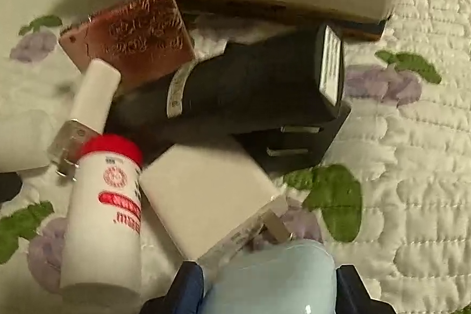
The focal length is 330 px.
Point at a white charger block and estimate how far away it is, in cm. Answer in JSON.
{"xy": [210, 195], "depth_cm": 13.5}
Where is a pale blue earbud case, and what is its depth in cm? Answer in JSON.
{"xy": [269, 302], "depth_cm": 9.3}
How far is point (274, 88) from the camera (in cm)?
11.1
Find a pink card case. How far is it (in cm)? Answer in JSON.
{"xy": [135, 36], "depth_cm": 16.5}
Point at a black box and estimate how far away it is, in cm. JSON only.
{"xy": [264, 82], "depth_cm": 11.3}
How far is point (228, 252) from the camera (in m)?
0.132
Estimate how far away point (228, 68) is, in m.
0.122
